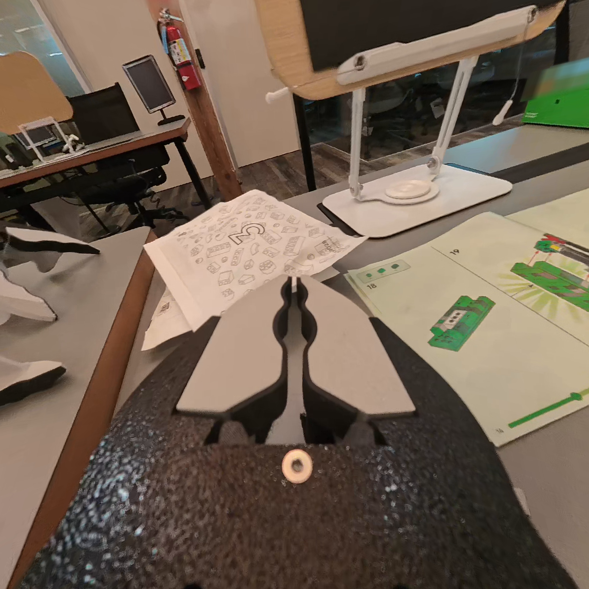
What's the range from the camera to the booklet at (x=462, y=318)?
About 19.9cm
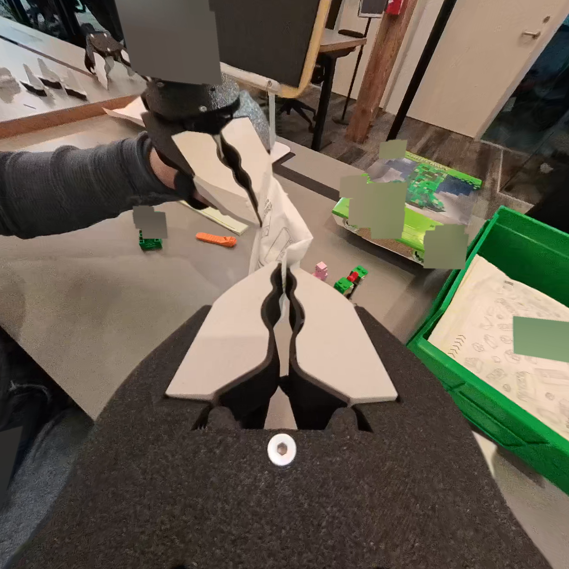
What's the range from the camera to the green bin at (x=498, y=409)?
About 23.8cm
